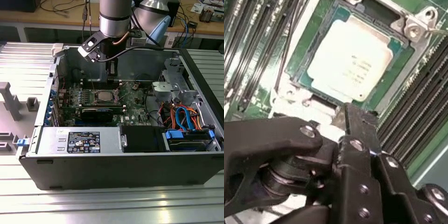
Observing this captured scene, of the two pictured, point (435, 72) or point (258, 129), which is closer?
point (258, 129)

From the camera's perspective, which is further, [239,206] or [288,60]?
[288,60]

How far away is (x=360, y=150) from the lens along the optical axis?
4.91 inches

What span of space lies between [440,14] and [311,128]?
125 mm

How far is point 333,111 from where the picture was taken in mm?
219

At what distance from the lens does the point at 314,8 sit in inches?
7.64

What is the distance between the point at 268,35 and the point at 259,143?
4.74 inches

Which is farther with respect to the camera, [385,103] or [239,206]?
[385,103]

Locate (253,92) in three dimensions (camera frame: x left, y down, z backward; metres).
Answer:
(0.054, -0.012, -0.215)

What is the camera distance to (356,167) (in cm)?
10.7

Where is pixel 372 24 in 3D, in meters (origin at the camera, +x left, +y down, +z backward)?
(-0.021, -0.050, -0.196)

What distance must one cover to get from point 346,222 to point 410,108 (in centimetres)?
16.1

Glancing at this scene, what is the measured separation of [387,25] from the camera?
0.199 m

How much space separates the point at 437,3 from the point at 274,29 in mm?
97

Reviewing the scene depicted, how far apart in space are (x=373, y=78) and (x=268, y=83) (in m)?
0.067

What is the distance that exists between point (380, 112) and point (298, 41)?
2.84 inches

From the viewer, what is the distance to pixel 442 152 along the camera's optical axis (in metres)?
0.235

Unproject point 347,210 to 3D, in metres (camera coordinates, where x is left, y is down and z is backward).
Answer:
(-0.003, 0.024, -0.079)

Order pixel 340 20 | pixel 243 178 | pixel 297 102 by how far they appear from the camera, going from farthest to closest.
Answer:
pixel 297 102 > pixel 340 20 > pixel 243 178

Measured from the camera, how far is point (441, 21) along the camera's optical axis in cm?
20.1

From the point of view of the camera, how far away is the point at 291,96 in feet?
0.694

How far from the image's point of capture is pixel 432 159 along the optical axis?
240 millimetres

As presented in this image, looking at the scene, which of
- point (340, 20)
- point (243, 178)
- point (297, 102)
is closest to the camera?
point (243, 178)
